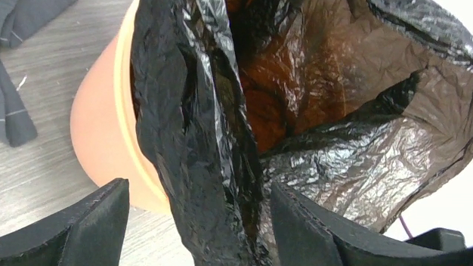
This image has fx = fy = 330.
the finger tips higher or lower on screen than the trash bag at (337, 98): lower
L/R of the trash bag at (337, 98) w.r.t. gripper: right
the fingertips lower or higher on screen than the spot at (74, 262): higher
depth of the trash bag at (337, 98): 32.6 centimeters
